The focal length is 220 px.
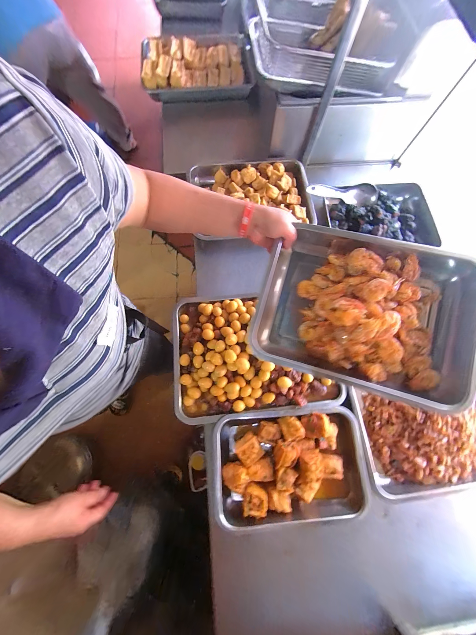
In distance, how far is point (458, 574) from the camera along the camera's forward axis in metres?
0.451

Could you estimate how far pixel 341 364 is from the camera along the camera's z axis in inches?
14.92

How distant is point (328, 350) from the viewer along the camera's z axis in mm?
380

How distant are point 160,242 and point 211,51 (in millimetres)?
929

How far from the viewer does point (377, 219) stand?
611mm

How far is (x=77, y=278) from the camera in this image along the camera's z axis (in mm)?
194

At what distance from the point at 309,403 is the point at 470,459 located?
36.8 centimetres

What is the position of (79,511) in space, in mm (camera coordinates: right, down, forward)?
(-284, 347, 386)

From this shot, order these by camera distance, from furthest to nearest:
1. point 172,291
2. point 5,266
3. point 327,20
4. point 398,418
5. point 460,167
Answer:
point 172,291 → point 460,167 → point 327,20 → point 398,418 → point 5,266

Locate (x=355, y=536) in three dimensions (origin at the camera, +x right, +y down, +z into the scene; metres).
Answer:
(0.242, 0.452, 0.446)

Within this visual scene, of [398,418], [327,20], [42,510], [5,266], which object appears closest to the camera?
[5,266]

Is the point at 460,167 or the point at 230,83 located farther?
the point at 230,83

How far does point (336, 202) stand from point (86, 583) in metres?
1.290

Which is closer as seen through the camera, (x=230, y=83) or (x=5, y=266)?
(x=5, y=266)

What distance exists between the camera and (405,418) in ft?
1.586

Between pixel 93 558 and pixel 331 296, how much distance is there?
0.986 m

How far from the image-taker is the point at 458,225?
0.770 meters

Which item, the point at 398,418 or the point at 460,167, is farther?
the point at 460,167

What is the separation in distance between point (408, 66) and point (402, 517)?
104.2 centimetres

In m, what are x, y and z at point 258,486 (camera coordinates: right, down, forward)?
(0.041, 0.348, 0.442)

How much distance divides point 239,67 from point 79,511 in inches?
54.71

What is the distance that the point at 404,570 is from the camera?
45.2 centimetres

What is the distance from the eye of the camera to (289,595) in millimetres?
426
